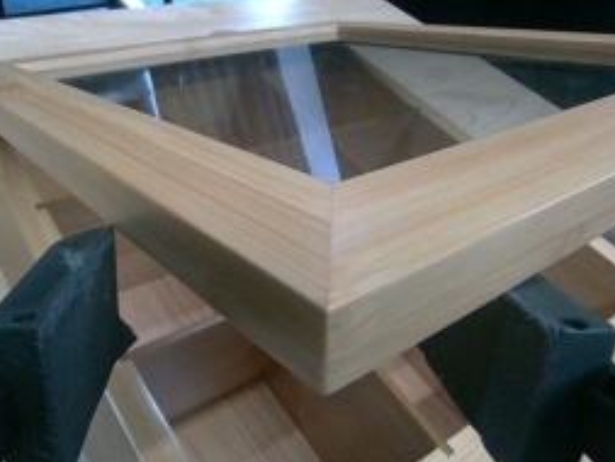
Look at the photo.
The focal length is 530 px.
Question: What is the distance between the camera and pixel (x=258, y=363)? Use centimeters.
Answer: about 22.0 centimeters

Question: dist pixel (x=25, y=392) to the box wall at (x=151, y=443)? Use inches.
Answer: about 3.0 inches

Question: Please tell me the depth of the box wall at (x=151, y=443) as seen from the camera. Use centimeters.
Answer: about 13.2 centimeters

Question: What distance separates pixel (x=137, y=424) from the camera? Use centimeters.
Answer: about 13.4 centimeters

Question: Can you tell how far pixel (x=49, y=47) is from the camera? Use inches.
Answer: about 15.4 inches

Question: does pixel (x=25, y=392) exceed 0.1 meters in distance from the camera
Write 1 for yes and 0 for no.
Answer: 0

